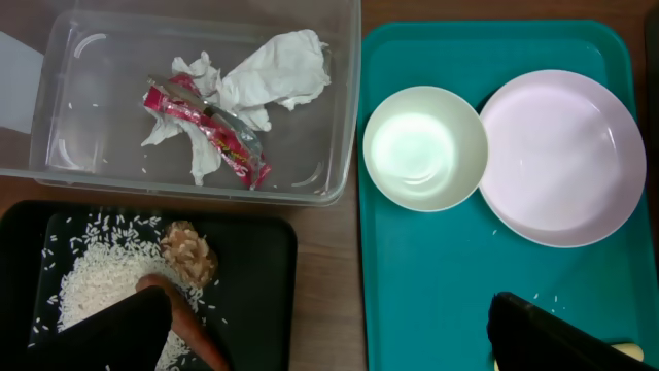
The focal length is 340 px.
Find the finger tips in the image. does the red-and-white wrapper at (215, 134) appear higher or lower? higher
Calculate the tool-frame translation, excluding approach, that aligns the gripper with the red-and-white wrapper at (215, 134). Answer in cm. 11 cm to the left; 3 cm down
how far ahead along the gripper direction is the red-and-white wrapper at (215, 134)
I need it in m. 0.25 m
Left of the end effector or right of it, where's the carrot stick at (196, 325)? left
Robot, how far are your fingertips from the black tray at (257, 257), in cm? 26 cm
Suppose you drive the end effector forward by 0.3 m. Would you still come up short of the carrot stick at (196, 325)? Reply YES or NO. NO
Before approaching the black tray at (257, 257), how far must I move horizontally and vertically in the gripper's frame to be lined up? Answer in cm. 7 cm to the left; 14 cm down
